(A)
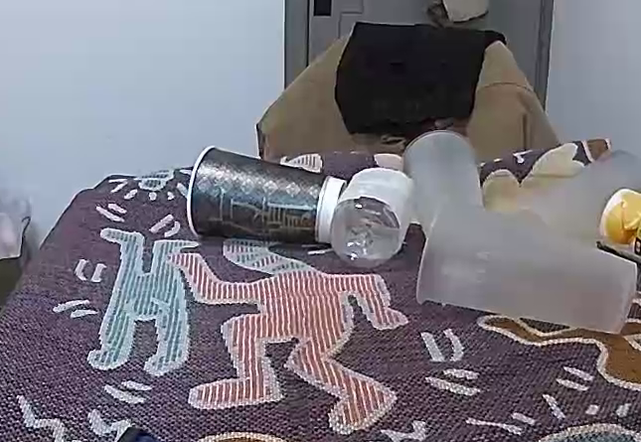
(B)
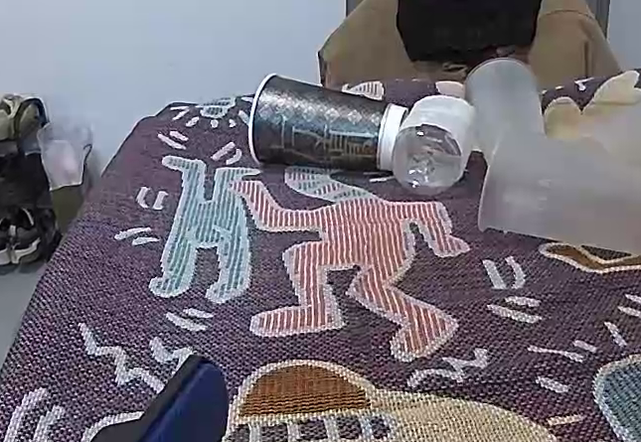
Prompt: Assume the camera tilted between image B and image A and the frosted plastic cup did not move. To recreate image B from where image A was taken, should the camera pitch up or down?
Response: down

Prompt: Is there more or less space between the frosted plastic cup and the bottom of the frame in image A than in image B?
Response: less

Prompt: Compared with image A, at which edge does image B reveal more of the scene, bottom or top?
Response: bottom

